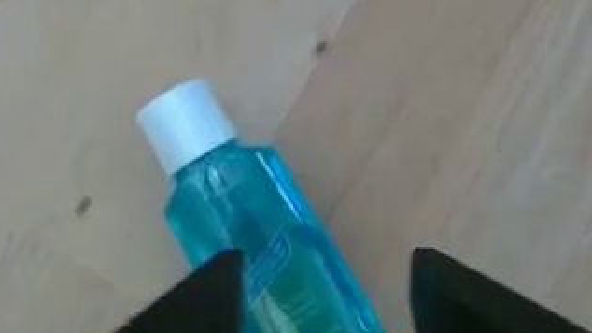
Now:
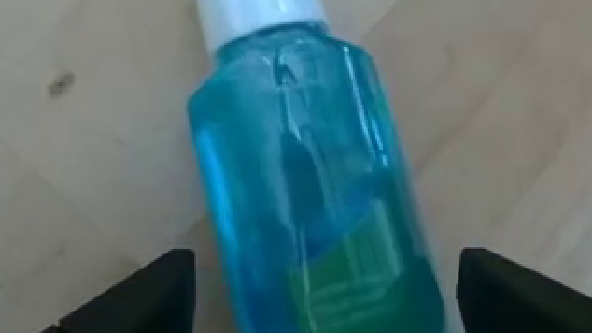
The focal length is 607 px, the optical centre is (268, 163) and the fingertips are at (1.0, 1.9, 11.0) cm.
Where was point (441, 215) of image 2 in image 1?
[352, 241]
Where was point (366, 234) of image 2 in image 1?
[295, 268]
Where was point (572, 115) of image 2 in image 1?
[443, 147]
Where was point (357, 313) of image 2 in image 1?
[300, 317]
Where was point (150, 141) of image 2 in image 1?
[148, 231]
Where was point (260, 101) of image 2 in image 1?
[208, 202]
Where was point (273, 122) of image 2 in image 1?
[220, 215]
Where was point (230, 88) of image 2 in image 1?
[187, 198]
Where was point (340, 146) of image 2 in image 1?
[265, 219]
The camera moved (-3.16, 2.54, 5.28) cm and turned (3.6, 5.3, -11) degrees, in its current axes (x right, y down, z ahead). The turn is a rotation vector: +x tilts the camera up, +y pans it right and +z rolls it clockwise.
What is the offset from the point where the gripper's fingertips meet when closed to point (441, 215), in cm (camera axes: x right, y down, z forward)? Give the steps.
In image 1: (352, 241)
Lens distortion: small
Corrected for the turn = (352, 241) rotated by (-3.6, -5.3, 11) degrees = (276, 289)
Parallax in x = 276 - 441 = -165 px
Pixels from centre = 276 - 268 = 8 px
Depth = (focal length * move right - pixels from centre * move ahead) / parallax = (607 * (-3.16) - 8 * 5.28) / (-165) = (-1918.12 - 42.24) / (-165) = -1960.36 / (-165) = 11.9 cm
Right of the camera = (x - centre x) * depth / focal length = (441 - 268) * 11.9 / 607 = 3.4 cm
Down from the camera = (y - centre y) * depth / focal length = (215 - 163) * 11.9 / 607 = 1.0 cm
Offset = (right, down, depth) - fingertips = (3.4, 1.0, 11.9) - (1.0, 1.9, 11.0) = (2.4, -0.9, 0.9) cm
Would the fingertips close on that exact spot? maybe
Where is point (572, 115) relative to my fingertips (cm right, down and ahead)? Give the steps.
In image 1: (443, 147)
Lens distortion: small
Corrected for the turn = (443, 147) rotated by (-3.6, -5.3, 11) degrees = (380, 213)
Parallax in x = 380 - 572 = -192 px
Pixels from centre = 380 - 268 = 112 px
Depth = (focal length * move right - pixels from centre * move ahead) / parallax = (607 * (-3.16) - 112 * 5.28) / (-192) = (-1918.12 - 591.36) / (-192) = -2509.48 / (-192) = 13.1 cm
Right of the camera = (x - centre x) * depth / focal length = (572 - 268) * 13.1 / 607 = 6.6 cm
Down from the camera = (y - centre y) * depth / focal length = (115 - 163) * 13.1 / 607 = -1.0 cm
Offset = (right, down, depth) - fingertips = (6.6, -1.0, 13.1) - (1.0, 1.9, 11.0) = (5.6, -2.9, 2.1) cm
Would the fingertips close on that exact spot? no
